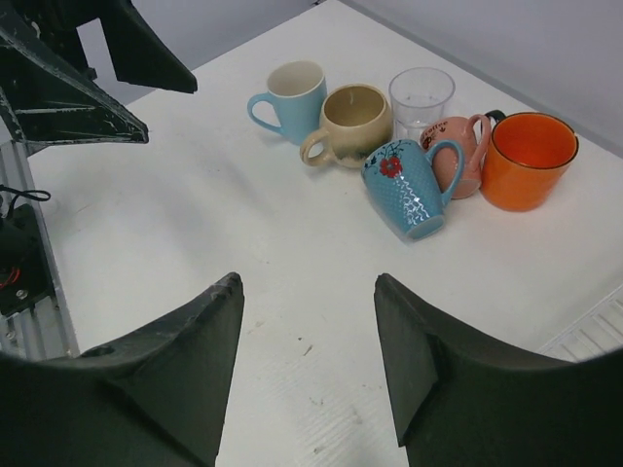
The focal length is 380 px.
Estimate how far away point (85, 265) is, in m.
0.54
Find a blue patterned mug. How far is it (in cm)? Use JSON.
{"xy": [396, 172], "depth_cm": 43.4}
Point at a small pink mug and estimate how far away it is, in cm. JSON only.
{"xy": [458, 128], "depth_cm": 46.5}
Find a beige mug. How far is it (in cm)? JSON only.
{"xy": [355, 114], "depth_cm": 54.1}
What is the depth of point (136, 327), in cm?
46.9
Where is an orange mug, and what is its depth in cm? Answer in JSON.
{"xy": [532, 146], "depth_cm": 45.6}
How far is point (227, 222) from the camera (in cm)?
53.4
